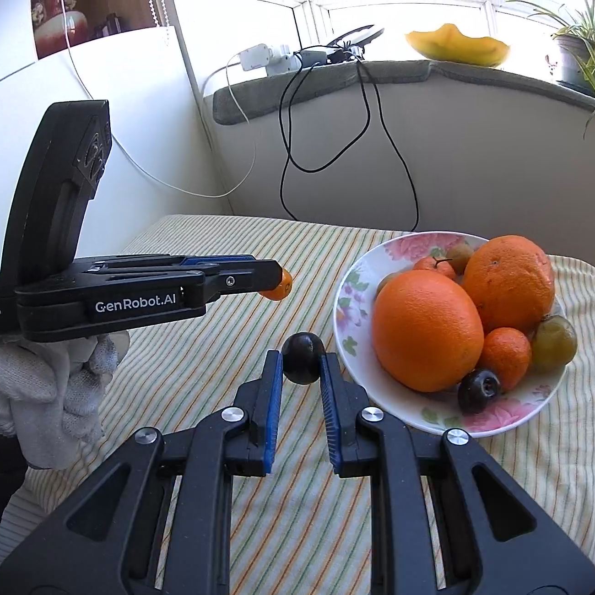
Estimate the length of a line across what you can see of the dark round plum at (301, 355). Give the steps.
Actual size ≈ 2.4 cm
Opposite edges: (296, 383), (306, 332)
Apparent size = √((306 − 296)² + (383 − 332)²) = 52 px
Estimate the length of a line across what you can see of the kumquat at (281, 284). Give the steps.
Actual size ≈ 2.0 cm
Opposite edges: (269, 299), (291, 275)
Apparent size = √((291 − 269)² + (299 − 275)²) = 33 px
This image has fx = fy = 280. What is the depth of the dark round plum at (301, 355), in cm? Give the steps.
Depth = focal length × actual size / apparent size = 280 × 2.4 / 52 = 12.9 cm
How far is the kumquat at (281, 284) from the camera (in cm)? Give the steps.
Depth = focal length × actual size / apparent size = 280 × 2.0 / 33 = 17.0 cm
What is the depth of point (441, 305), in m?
0.13
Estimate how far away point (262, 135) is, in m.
0.47
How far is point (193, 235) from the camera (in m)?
0.38
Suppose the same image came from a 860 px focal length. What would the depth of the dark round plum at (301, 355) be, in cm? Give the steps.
Depth = focal length × actual size / apparent size = 860 × 2.4 / 52 = 39.7 cm
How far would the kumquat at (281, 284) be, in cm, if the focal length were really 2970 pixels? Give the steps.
Depth = focal length × actual size / apparent size = 2970 × 2.0 / 33 = 180.0 cm
